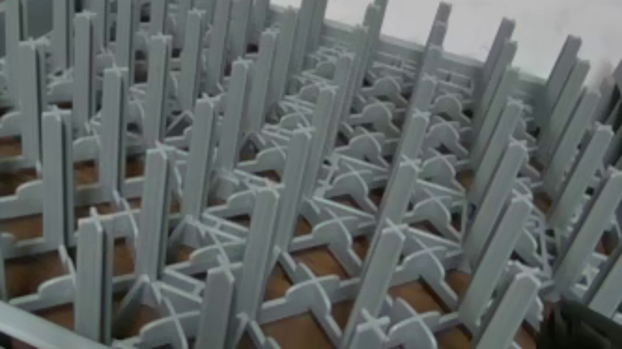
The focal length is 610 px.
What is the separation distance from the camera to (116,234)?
0.33 meters

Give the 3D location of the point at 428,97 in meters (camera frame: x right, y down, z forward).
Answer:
(0.094, -0.063, 0.501)

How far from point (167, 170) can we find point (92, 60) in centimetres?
15.5

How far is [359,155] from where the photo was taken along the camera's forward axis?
44.4 cm

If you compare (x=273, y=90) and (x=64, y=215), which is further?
(x=273, y=90)

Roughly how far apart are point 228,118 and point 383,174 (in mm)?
118

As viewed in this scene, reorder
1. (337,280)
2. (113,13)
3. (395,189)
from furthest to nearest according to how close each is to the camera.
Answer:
(113,13)
(395,189)
(337,280)

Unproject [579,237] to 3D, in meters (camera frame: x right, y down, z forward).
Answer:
(0.147, 0.034, 0.351)

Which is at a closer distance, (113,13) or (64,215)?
(64,215)

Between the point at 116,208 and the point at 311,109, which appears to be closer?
the point at 116,208

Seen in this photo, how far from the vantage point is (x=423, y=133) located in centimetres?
34.1

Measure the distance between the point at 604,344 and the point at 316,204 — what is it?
0.30 meters

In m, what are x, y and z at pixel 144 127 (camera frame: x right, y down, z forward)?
(-0.109, -0.031, 0.389)

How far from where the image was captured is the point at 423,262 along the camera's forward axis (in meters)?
0.35

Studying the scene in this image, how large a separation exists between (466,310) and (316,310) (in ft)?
0.26

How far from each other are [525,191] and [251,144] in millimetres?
189

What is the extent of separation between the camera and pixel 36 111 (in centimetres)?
33.5

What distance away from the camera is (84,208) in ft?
1.14

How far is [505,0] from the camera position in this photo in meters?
0.56

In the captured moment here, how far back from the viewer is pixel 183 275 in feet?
1.01

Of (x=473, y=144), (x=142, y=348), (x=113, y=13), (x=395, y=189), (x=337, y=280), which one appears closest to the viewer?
(x=142, y=348)

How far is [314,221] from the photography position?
0.37 metres

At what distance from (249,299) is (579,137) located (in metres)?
0.27
